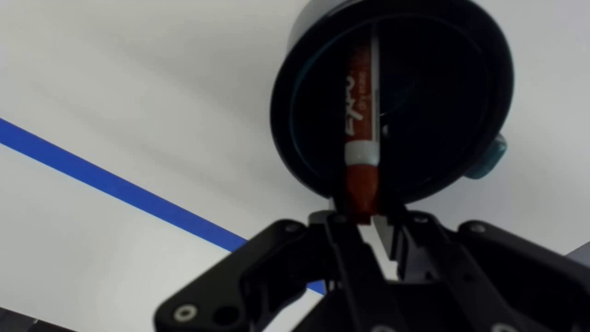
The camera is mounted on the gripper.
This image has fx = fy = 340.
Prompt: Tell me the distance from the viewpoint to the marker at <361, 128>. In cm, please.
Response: 14.3 cm.

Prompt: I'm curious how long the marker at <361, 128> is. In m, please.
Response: I'd say 0.080 m.

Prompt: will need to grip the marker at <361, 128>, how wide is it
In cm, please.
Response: Around 1.4 cm, I'd say.

